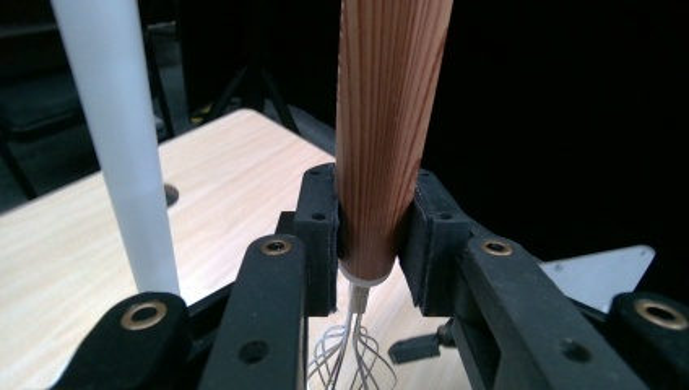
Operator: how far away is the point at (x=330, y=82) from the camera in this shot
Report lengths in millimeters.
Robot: It's about 1577 millimeters away.
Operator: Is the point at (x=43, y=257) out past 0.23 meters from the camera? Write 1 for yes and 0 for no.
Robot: 1
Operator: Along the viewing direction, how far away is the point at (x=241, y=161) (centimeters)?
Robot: I'd say 53.9 centimeters.
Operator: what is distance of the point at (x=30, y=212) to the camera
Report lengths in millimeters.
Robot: Looks like 398 millimeters.
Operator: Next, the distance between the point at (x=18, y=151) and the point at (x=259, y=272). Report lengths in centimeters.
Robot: About 167.8 centimeters, straight-line.
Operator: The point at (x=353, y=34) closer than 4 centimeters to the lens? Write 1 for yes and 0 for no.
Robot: 0
